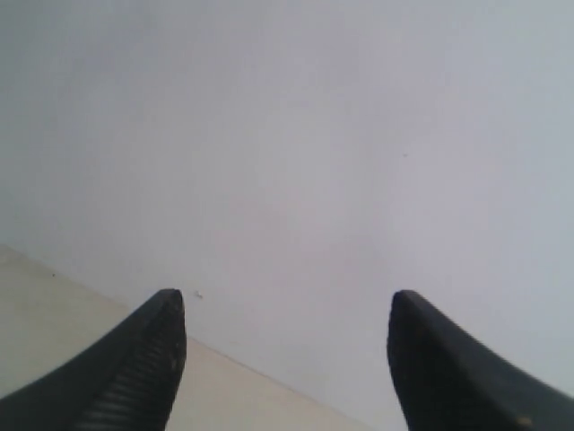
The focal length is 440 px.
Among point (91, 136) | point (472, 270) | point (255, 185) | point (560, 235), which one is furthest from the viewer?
point (91, 136)

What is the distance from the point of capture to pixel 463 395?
7.7 cm

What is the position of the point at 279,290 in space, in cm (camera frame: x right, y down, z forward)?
(-1.1, 16.9, 80.4)

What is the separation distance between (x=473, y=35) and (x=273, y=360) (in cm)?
65.9

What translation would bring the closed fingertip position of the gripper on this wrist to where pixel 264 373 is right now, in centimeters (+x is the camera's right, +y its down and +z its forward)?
(-4.4, 31.3, 75.9)

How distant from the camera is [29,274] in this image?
103.1 cm

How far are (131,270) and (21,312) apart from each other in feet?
0.75

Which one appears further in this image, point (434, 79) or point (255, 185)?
point (255, 185)

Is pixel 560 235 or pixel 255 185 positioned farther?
pixel 255 185

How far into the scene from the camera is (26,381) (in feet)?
2.58

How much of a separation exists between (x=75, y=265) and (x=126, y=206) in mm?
255

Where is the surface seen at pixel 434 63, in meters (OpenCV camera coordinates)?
(0.194, -0.175, 0.580)

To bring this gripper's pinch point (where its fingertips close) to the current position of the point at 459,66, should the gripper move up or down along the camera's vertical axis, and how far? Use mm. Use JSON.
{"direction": "up", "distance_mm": 201}

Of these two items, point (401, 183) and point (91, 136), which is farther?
point (91, 136)

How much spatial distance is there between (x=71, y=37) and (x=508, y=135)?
0.75 metres

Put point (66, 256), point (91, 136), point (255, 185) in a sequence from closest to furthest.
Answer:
point (255, 185)
point (91, 136)
point (66, 256)

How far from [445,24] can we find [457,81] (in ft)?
0.24

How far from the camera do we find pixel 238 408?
0.81m

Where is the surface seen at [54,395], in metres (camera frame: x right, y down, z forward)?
(-0.036, 0.031, 0.069)

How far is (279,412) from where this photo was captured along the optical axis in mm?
819

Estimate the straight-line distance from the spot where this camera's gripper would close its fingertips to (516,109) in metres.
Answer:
0.54

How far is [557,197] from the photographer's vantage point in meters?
0.57

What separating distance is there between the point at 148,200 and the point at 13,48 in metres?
0.41

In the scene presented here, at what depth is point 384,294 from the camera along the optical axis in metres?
0.71

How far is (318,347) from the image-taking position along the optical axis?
80.5cm

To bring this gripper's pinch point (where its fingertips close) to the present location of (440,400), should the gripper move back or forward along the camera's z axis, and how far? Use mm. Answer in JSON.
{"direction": "back", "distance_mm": 34}

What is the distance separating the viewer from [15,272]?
103.0cm
